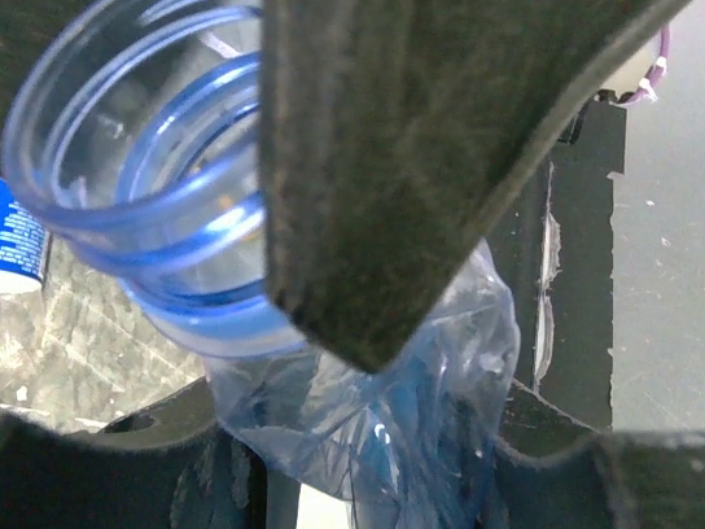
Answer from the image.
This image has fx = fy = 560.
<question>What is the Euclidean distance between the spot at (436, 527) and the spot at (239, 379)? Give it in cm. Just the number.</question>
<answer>4.1</answer>
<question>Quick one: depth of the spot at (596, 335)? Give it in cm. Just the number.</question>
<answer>38.0</answer>
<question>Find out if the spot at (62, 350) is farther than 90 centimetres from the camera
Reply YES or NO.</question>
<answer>NO</answer>
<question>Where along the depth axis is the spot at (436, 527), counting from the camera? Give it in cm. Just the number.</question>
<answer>9.4</answer>
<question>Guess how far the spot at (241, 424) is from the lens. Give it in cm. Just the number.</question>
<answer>8.0</answer>
